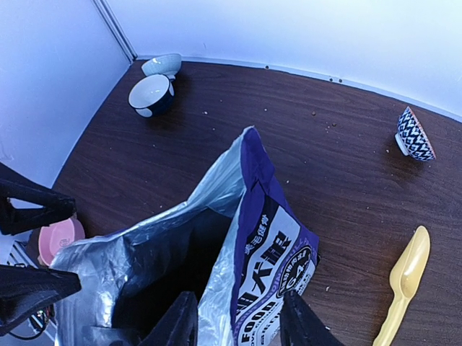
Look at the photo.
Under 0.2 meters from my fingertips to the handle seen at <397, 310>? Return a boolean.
False

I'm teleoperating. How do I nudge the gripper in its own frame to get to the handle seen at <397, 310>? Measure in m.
0.254 meters right, 0.226 meters down and 0.109 meters forward.

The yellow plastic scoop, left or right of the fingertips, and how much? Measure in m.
0.273 meters right.

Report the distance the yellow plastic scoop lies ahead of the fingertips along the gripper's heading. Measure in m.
Roughly 0.148 meters.

